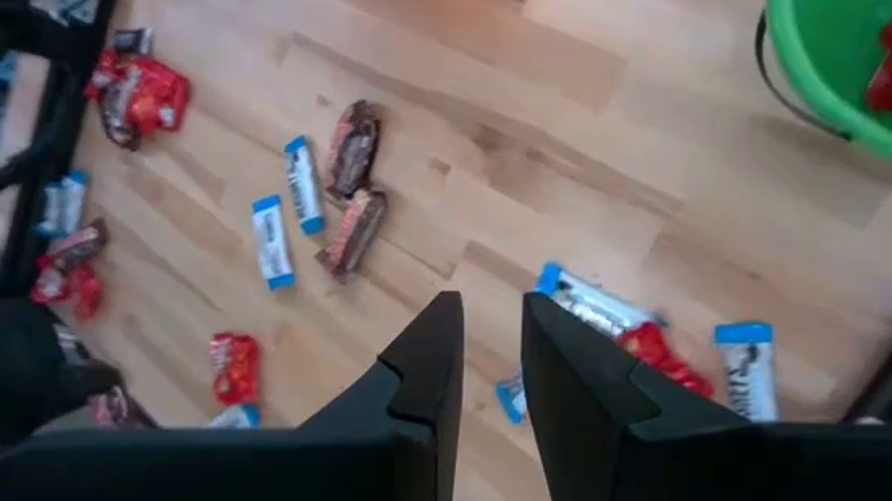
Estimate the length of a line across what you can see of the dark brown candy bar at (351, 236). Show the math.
True span ≈ 9.2 cm
Edge pixels: (330, 272), (380, 190)
Apparent span = √((380 − 330)² + (272 − 190)²) = 96 px
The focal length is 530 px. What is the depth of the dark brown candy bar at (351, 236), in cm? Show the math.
Distance = focal length × true span / apparent span = 530 × 9.2 / 96 = 50.8 cm
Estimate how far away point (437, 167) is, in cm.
45.6
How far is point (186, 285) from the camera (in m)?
0.607
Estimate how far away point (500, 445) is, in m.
0.435
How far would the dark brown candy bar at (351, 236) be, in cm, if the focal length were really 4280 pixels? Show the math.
Distance = focal length × true span / apparent span = 4280 × 9.2 / 96 = 410.2 cm
